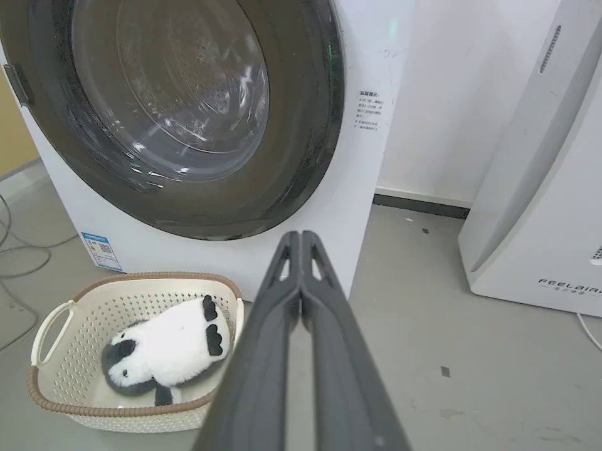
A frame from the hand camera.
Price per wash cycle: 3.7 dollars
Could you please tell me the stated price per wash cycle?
3.7 dollars
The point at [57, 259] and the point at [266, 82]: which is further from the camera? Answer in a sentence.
Between the point at [57, 259] and the point at [266, 82], the one lying at greater depth is the point at [57, 259].
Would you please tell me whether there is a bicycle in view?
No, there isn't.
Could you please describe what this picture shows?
A dark gripper reaches toward a grey floor where a woven-style basket holding a black and white plush toy sits in front of a white front-loading washing machine, with another white appliance to the right.
